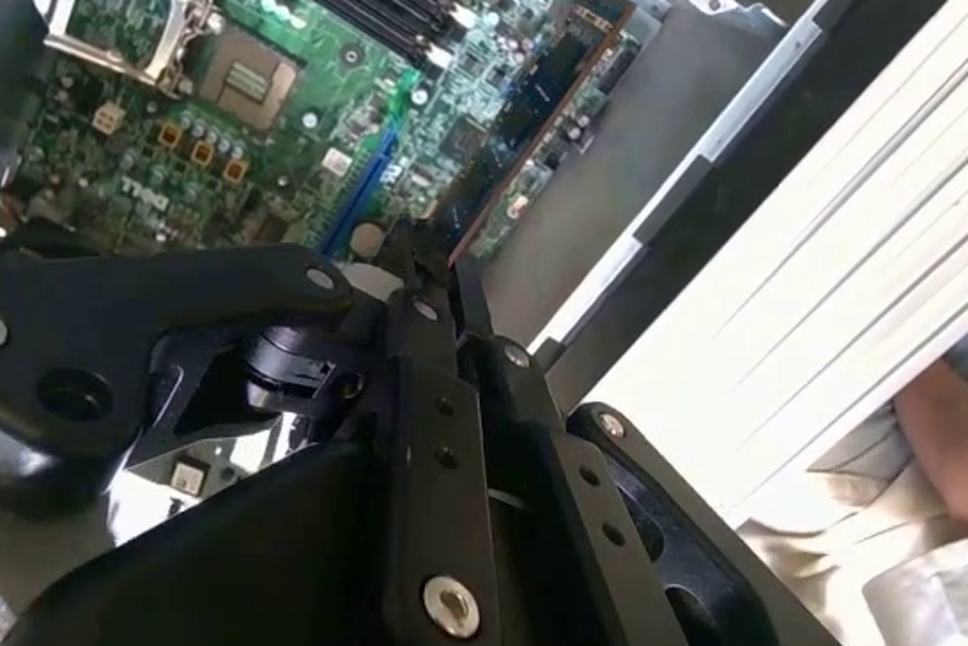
Assess: is the processor chip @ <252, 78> too wide for a finger spread of 2 cm?
yes

where is the processor chip @ <252, 78> relative to the motherboard @ <333, 94> in camera left/right, up/down, forward/back terms? (Unit: centimeters)
4.0 cm left, 0.7 cm up, 0.4 cm back

